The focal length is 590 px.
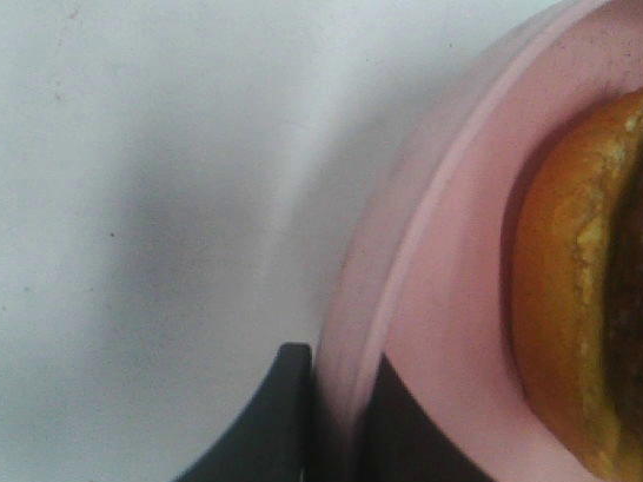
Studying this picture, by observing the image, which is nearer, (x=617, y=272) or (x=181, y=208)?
(x=617, y=272)

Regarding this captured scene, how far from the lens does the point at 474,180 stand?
14.1 cm

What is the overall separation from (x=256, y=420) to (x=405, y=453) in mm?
22

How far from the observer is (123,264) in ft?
0.530

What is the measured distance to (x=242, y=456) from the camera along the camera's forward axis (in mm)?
76

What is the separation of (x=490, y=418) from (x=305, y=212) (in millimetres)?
82

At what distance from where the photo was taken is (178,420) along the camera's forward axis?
0.171m

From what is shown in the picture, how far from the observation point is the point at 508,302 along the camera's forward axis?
0.490ft

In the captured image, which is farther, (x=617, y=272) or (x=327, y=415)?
(x=617, y=272)

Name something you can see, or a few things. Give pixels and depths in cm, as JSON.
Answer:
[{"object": "burger", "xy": [611, 283], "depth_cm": 13.2}, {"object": "pink plate", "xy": [446, 278], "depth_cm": 14.2}]

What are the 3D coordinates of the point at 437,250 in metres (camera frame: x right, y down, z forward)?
(0.028, 0.002, 0.141)

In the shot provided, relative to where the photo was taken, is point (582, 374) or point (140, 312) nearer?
point (582, 374)

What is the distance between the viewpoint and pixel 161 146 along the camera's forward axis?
6.53 inches

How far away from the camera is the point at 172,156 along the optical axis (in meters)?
0.167

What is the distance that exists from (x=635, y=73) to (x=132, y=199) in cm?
13.6

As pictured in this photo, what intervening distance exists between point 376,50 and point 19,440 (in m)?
0.158

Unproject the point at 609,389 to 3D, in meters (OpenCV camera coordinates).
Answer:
(0.064, 0.033, 0.132)

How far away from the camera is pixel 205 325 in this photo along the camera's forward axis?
6.85 inches
